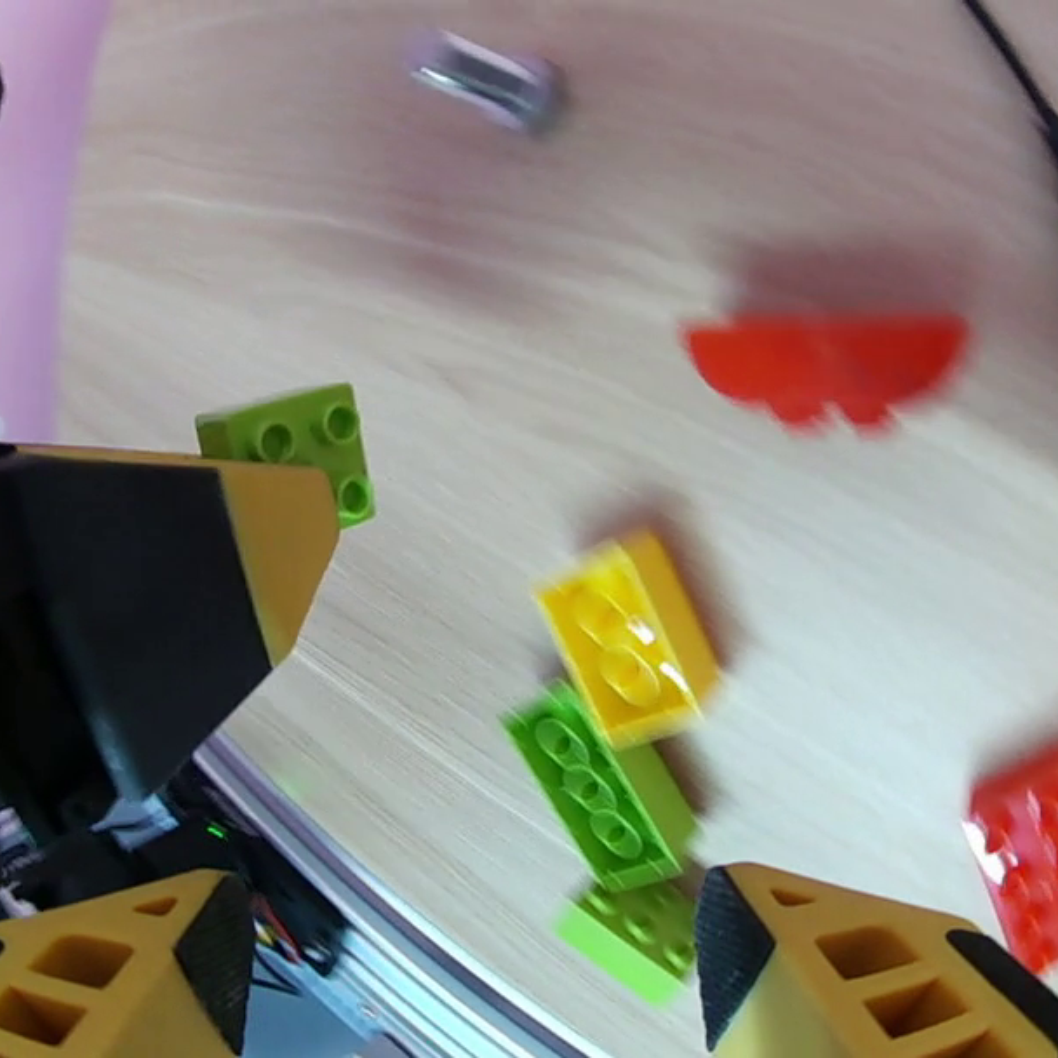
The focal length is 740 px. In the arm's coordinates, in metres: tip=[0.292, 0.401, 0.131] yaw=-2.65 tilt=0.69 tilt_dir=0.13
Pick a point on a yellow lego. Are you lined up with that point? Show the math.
Yellow lego: pixel (630, 641)
Where the gripper would land if lowered vertically: (756, 638)
Error right in the picture ≈ -0.028 m
Error up in the picture ≈ 0.000 m
Picture right, in the arm's axes = (cos(yaw), sin(yaw)) = (cos(-2.65), sin(-2.65)) = (-0.882, -0.472)
Picture up, in the arm's axes = (-sin(yaw), cos(yaw)) = (0.472, -0.882)
Move = error right × picture right + error up × picture up = -0.028 × (-0.882, -0.472) + 0.000 × (0.472, -0.882) = (0.025, 0.013) m
New position = tip + move = (0.292, 0.401) + (0.025, 0.013) = (0.317, 0.414) m
Length of the move = √(0.025² + 0.013²) = 0.028 m
Lined up (within 0.02 m)? 0.028 ≥ 0.02, so no
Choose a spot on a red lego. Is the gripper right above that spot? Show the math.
Red lego: pixel (1027, 820)
Where the gripper would land if lowered vertically: (756, 638)
Error right in the picture ≈ 0.087 m
Error up in the picture ≈ -0.025 m
Picture right, in the arm's axes = (cos(yaw), sin(yaw)) = (cos(-2.65), sin(-2.65)) = (-0.882, -0.472)
Picture up, in the arm's axes = (-sin(yaw), cos(yaw)) = (0.472, -0.882)
Move = error right × picture right + error up × picture up = 0.087 × (-0.882, -0.472) + (-0.025) × (0.472, -0.882) = (-0.089, -0.019) m
New position = tip + move = (0.292, 0.401) + (-0.089, -0.019) = (0.203, 0.382) m
Length of the move = √((-0.089)² + (-0.019)²) = 0.091 m
Lined up (within 0.02 m)? 0.091 ≥ 0.02, so no
